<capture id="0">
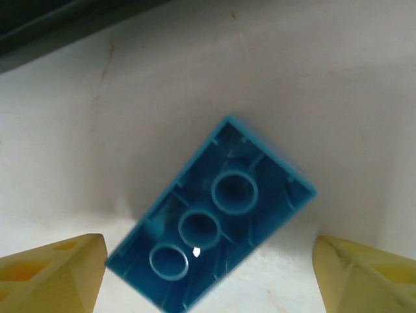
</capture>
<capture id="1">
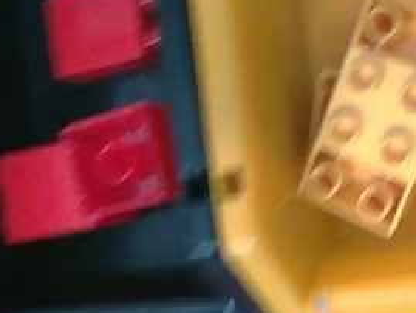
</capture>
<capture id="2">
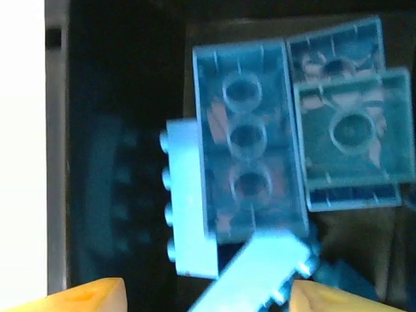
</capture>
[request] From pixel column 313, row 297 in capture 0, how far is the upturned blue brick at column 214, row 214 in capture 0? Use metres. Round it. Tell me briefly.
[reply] 0.06 meters
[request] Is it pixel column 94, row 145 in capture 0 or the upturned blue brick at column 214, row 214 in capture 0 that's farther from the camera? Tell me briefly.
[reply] pixel column 94, row 145 in capture 0
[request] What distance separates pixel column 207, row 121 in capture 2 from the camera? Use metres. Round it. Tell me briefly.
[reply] Close to 0.13 meters.
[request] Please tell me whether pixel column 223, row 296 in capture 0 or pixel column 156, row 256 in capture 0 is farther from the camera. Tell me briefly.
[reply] I'd go with pixel column 223, row 296 in capture 0.
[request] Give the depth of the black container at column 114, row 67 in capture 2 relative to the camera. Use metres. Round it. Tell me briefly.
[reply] The depth is 0.12 meters.
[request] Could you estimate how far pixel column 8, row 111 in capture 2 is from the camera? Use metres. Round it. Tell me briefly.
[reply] Close to 0.22 meters.
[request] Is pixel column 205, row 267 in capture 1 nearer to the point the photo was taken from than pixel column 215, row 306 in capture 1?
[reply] yes
